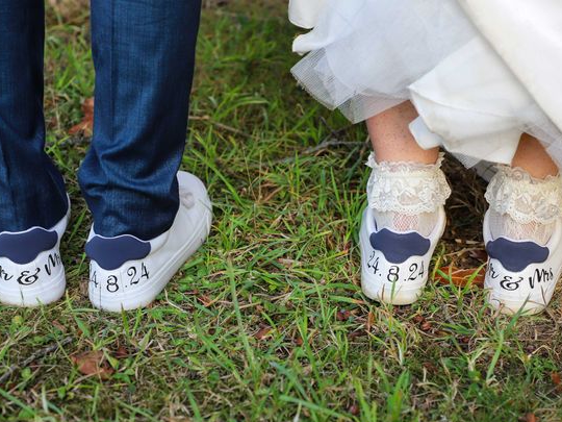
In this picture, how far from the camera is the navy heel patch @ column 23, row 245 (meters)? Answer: About 1.22 m.
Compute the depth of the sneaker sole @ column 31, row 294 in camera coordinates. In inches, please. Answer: I'd say 49 in.
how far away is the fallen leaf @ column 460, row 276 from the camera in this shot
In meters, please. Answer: Estimated at 1.32 m.
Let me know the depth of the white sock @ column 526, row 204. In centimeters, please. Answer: Its depth is about 124 cm.
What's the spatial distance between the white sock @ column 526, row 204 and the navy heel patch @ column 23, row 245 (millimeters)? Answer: Around 502 mm.
